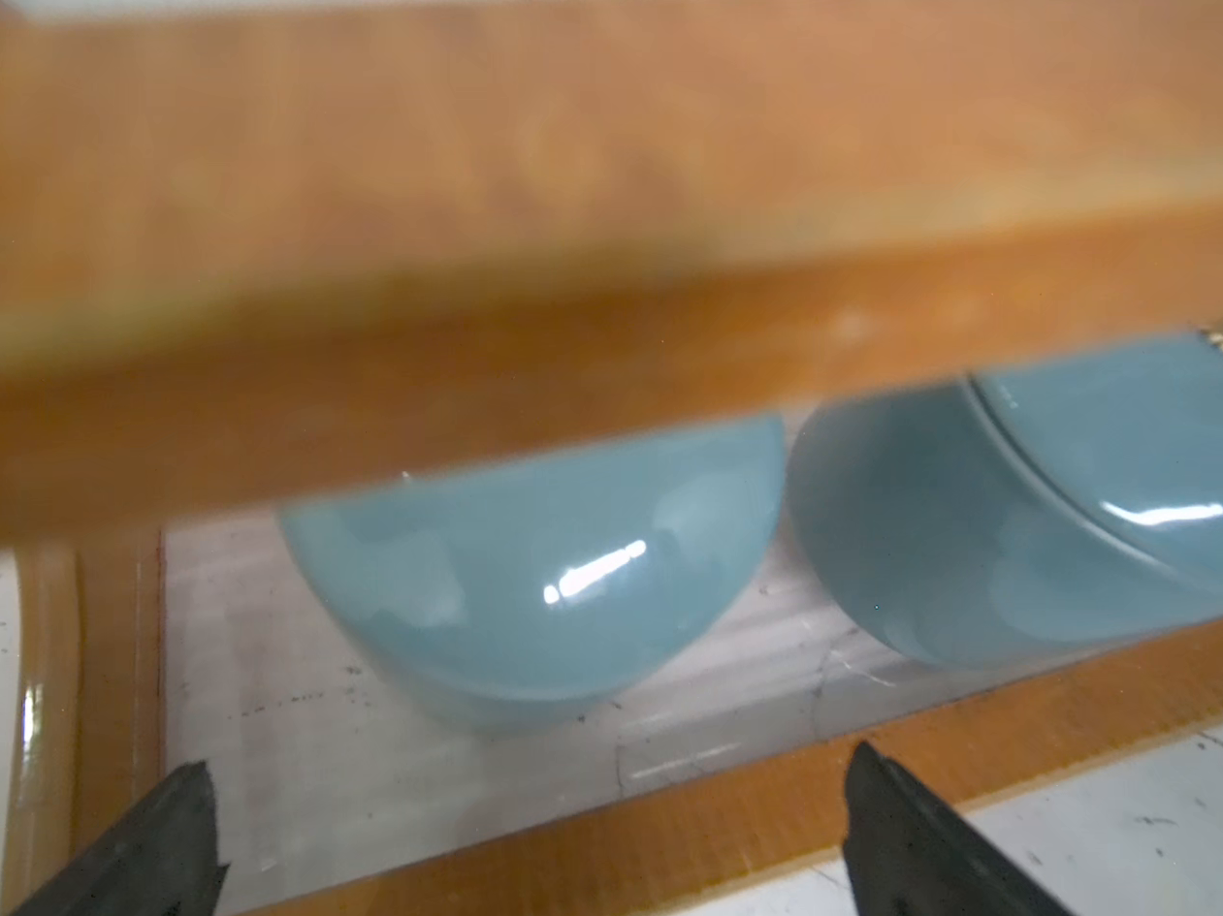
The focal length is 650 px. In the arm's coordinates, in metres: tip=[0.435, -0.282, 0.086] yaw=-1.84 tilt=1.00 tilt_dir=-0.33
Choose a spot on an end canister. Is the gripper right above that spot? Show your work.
End canister: pixel (527, 590)
Spot straight below the gripper: (509, 814)
Offset right in the image ≈ -0.004 m
Offset up in the image ≈ 0.020 m
Image right, in the arm's axes = (cos(yaw), sin(yaw)) = (cos(-1.84), sin(-1.84)) = (-0.266, -0.964)
Image up, in the arm's axes = (-sin(yaw), cos(yaw)) = (0.964, -0.266)
Move = offset right × image right + offset up × image up = -0.004 × (-0.266, -0.964) + 0.020 × (0.964, -0.266) = (0.020, -0.001) m
Target = tip + move = (0.435, -0.282) + (0.020, -0.001) = (0.455, -0.283) m
Distance to move = √(0.020² + (-0.001)²) = 0.02002 m
Lined up (within 0.02 m)? 0.02002 ≥ 0.02, so no
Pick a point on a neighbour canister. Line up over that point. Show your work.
Neighbour canister: pixel (1078, 522)
Spot straight below the gripper: (509, 814)
Offset right in the image ≈ 0.081 m
Offset up in the image ≈ 0.034 m
Image right, in the arm's axes = (cos(yaw), sin(yaw)) = (cos(-1.84), sin(-1.84)) = (-0.266, -0.964)
Image up, in the arm's axes = (-sin(yaw), cos(yaw)) = (0.964, -0.266)
Move = offset right × image right + offset up × image up = 0.081 × (-0.266, -0.964) + 0.034 × (0.964, -0.266) = (0.011, -0.087) m
Target = tip + move = (0.435, -0.282) + (0.011, -0.087) = (0.446, -0.369) m
Distance to move = √(0.011² + (-0.087)²) = 0.088 m
Lined up before moving (within 0.02 m)? 0.088 ≥ 0.02, so no
